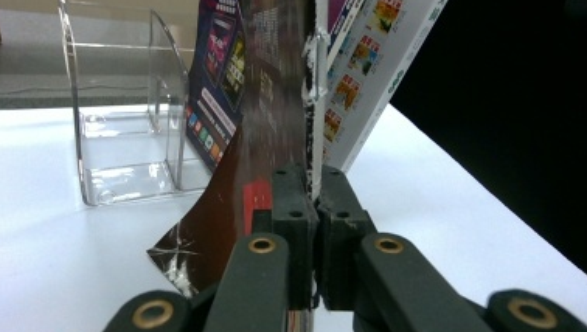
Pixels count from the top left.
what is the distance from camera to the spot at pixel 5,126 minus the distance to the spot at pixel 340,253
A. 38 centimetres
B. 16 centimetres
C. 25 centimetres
C
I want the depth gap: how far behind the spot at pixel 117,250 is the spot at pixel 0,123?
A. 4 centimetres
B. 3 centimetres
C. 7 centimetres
C
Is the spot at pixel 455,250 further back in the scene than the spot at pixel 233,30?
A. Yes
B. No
A
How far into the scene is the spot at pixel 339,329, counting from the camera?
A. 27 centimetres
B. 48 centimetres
A
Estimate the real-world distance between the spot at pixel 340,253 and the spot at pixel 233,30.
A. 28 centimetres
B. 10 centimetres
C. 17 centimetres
A
